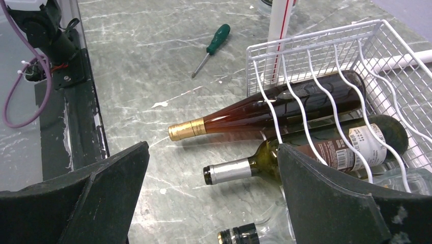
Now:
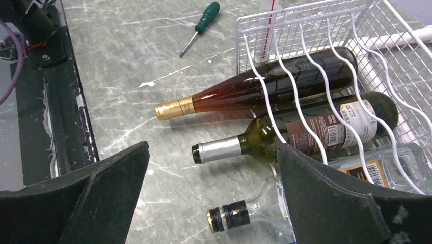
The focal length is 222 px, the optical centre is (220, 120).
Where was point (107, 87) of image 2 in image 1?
[122, 107]
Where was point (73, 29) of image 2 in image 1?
[92, 50]
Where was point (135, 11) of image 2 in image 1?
[150, 33]
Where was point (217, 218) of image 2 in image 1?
[227, 240]
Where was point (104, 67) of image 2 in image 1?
[120, 87]
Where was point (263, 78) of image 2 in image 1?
[272, 101]
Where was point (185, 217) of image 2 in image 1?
[196, 237]
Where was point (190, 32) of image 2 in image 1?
[201, 53]
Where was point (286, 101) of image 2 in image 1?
[295, 123]
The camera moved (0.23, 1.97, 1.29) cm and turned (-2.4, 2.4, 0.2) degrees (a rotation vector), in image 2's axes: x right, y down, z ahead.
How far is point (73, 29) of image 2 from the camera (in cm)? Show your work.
In image 1: (92, 50)
Lens distortion: small
Without the rotation = (92, 50) rotated by (2.4, -2.4, -0.2) degrees = (77, 38)
Disparity in y = 38 − 29 = 9 px, too small to triangulate
Estimated depth ≈ 52.0 cm
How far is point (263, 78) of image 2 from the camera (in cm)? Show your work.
In image 1: (272, 101)
Lens distortion: small
Without the rotation = (272, 101) rotated by (2.4, -2.4, -0.2) degrees = (262, 92)
Disparity in y = 92 − 78 = 14 px
Pixels from centre = 92 − 120 = -28 px
Depth = (focal length × move down − pixels from centre × move ahead) ÷ disparity = (222 × 1.97 − (-28) × 1.29) ÷ 14 = (437.34 − (-36.12)) ÷ 14 = 473.46 ÷ 14 = 33.8 cm
